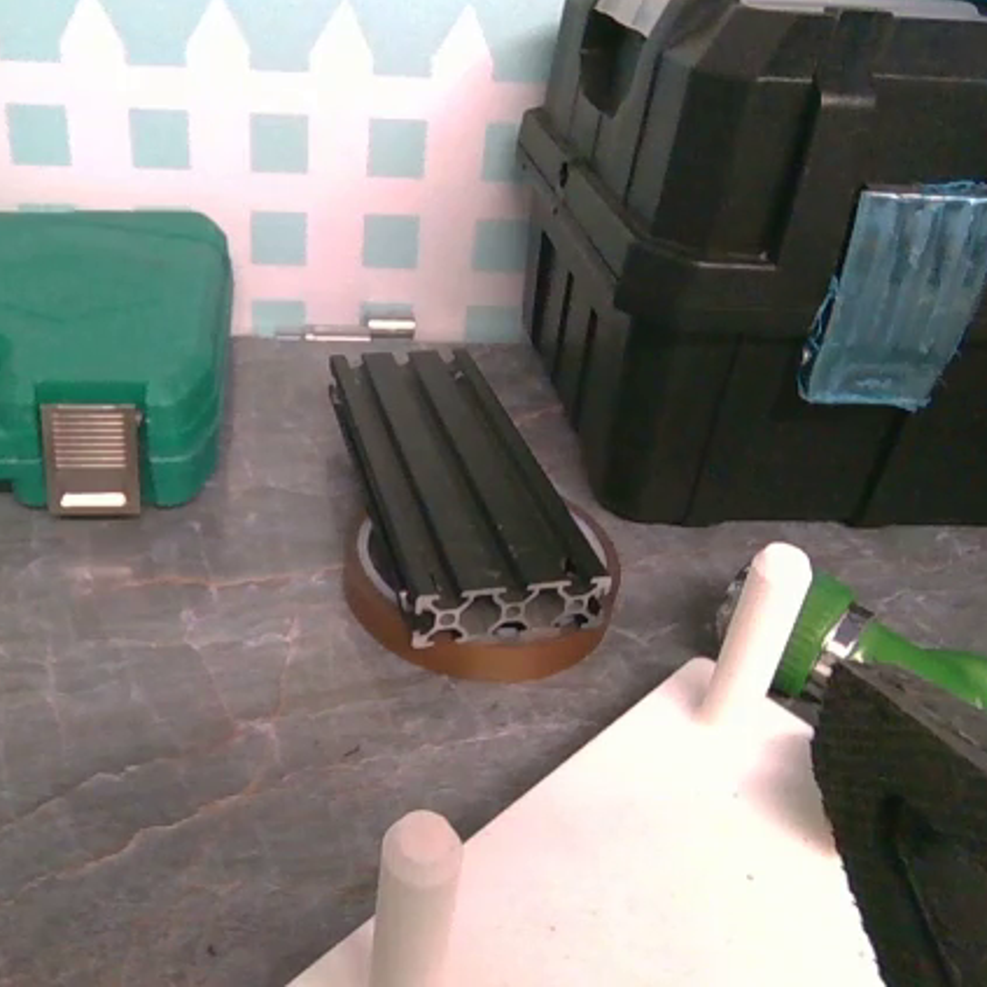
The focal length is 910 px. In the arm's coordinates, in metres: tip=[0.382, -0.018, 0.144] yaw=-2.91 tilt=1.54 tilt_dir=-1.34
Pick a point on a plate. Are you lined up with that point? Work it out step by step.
Plate: pixel (677, 848)
Going straight down, the gripper lands: below the image
Error right in the image ≈ 0.071 m
Error up in the image ≈ 0.081 m
Image right, in the arm's axes = (cos(yaw), sin(yaw)) = (cos(-2.91), sin(-2.91)) = (-0.973, -0.230)
Image up, in the arm's axes = (-sin(yaw), cos(yaw)) = (0.230, -0.973)
Move = error right × image right + error up × image up = 0.071 × (-0.973, -0.230) + 0.081 × (0.230, -0.973) = (-0.050, -0.095) m
Target = tip + move = (0.382, -0.018) + (-0.050, -0.095) = (0.332, -0.113) m
Distance to move = √((-0.050)² + (-0.095)²) = 0.107 m
Lined up (within 0.02 m)? 0.107 ≥ 0.02, so no
